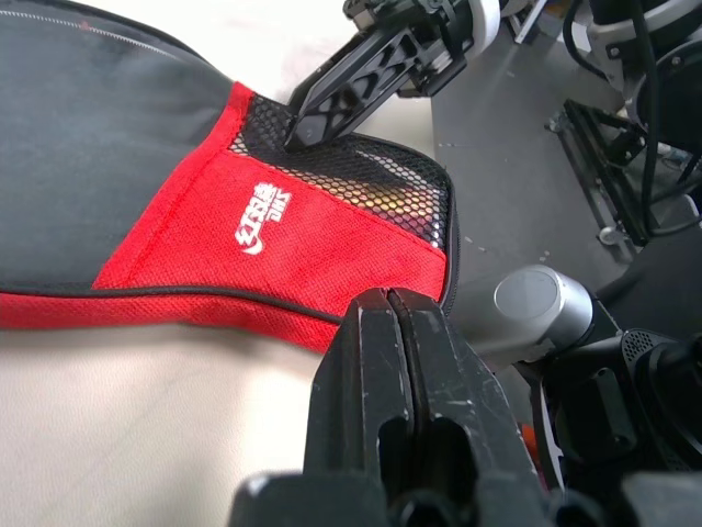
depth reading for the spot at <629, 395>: 0.283m
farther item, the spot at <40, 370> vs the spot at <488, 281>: the spot at <488, 281>
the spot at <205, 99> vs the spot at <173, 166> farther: the spot at <205, 99>
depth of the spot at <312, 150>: 0.218m
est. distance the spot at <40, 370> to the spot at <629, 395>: 0.325m
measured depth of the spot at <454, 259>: 0.201m
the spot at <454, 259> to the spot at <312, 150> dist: 0.089m
